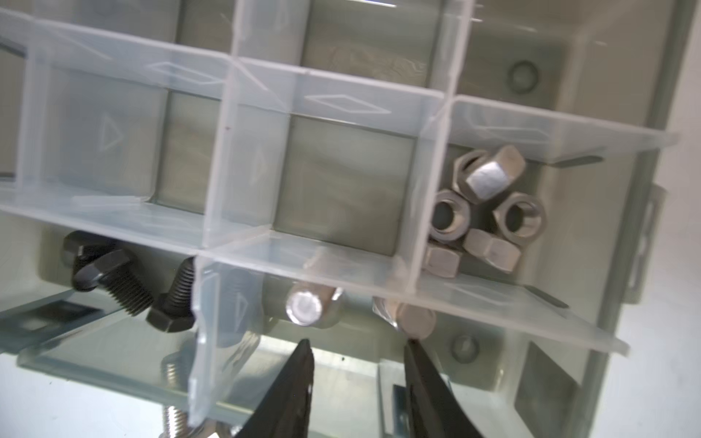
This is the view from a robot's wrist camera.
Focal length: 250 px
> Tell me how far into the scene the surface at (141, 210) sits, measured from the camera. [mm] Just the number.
120
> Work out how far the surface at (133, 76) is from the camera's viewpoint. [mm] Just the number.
123
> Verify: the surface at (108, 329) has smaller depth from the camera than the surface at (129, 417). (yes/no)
Yes
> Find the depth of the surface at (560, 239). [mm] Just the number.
119
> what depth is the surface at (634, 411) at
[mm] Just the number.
134
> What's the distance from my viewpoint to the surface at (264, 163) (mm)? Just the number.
112
